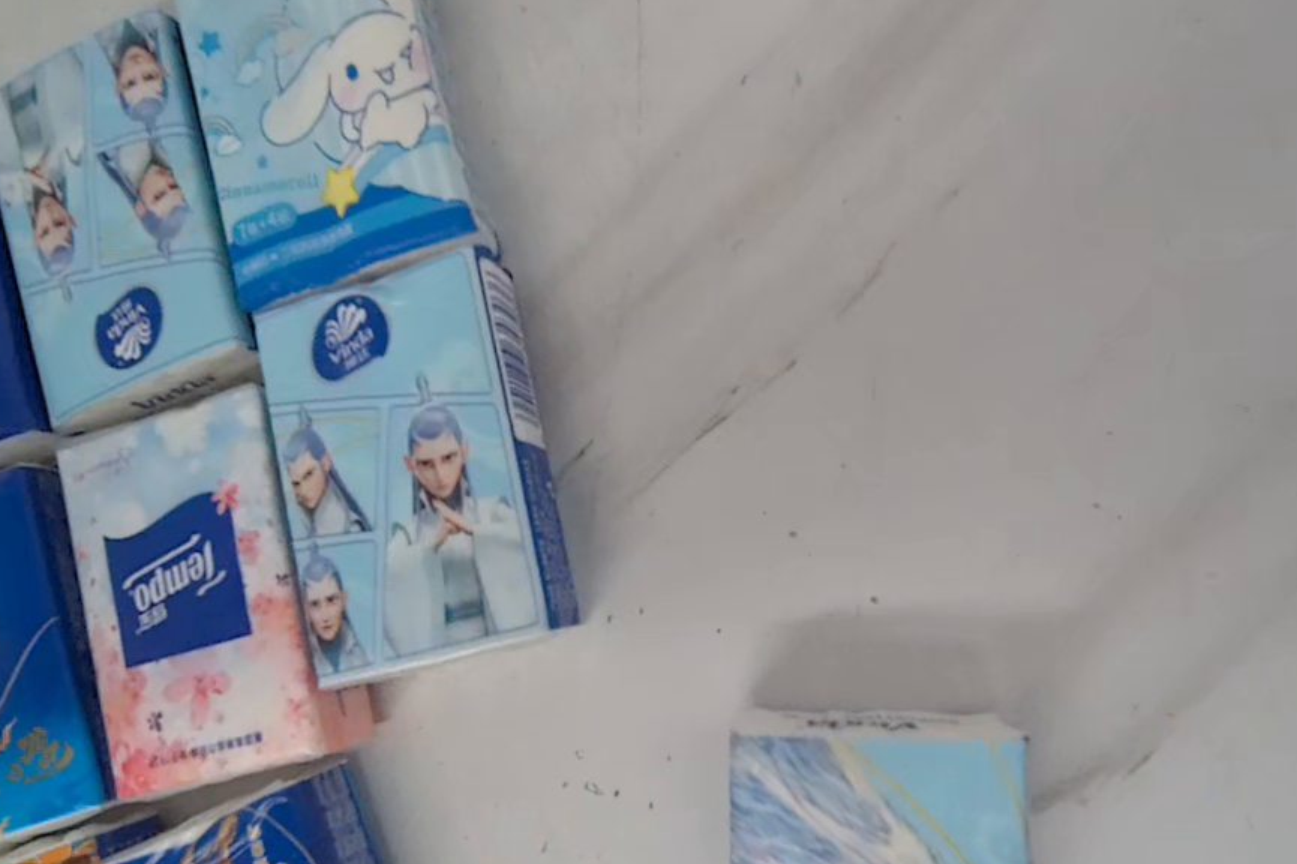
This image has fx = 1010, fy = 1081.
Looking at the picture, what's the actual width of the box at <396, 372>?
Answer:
About 2.1 inches.
